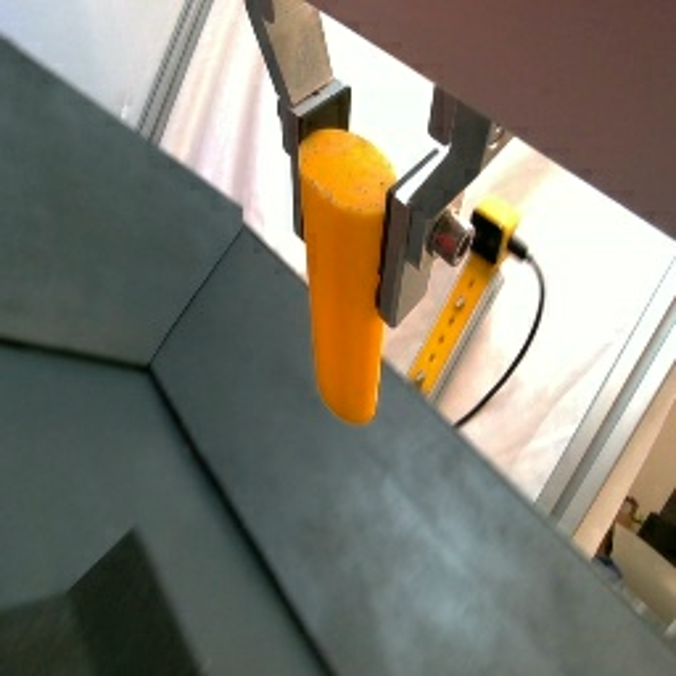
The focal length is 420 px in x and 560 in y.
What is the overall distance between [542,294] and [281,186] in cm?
43.3

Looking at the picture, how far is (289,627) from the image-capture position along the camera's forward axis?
31.4cm

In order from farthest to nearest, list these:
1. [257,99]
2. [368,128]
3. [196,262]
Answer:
[257,99], [368,128], [196,262]

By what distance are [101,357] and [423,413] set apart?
326mm

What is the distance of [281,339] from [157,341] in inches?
5.47

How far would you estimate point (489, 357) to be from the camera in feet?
1.646

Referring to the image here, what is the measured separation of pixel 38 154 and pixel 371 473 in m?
0.378

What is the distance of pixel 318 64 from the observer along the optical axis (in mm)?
126

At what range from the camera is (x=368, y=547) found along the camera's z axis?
342mm

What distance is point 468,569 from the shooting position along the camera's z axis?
0.333 m

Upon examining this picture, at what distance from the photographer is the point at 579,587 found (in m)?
0.325

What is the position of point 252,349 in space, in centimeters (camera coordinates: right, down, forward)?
(-8.7, 0.8, 46.4)

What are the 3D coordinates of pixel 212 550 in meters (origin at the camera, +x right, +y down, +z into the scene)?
(-0.092, 0.124, 0.324)

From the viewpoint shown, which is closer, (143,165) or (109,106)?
(143,165)

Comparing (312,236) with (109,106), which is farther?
(109,106)

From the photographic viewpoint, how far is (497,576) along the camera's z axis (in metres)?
0.329

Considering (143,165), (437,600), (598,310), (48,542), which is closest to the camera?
(48,542)

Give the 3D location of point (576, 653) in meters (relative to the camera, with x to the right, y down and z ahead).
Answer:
(0.181, 0.172, 0.300)

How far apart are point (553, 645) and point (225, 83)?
85.0 centimetres

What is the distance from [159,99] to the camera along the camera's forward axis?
2.943ft

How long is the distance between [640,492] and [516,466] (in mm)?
4614

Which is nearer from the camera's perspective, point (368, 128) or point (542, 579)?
point (542, 579)

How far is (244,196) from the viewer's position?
2.417 ft
